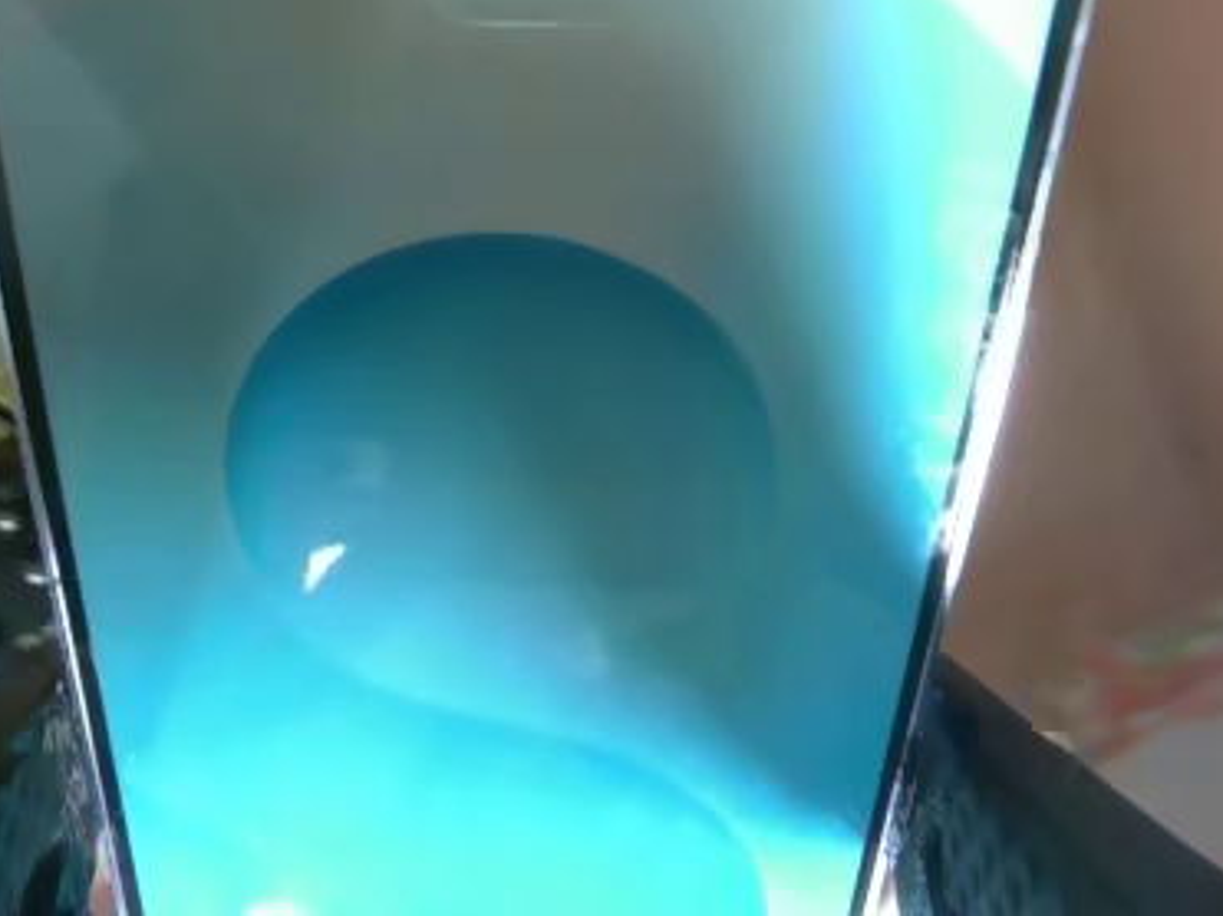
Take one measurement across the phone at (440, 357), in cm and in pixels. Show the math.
Physical size: about 7.1 cm
Endpoints: (11, 357), (1010, 357)
Size in pixels = 1010 - 11 = 999 px
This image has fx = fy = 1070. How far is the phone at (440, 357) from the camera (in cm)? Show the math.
Depth = focal length * physical size / size in pixels = 1070 * 7.1 / 999 = 7.6 cm
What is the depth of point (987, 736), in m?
0.077
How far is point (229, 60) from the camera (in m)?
0.069
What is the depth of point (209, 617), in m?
0.085
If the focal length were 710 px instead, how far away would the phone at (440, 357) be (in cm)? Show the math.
Depth = focal length * physical size / size in pixels = 710 * 7.1 / 999 = 5.0 cm
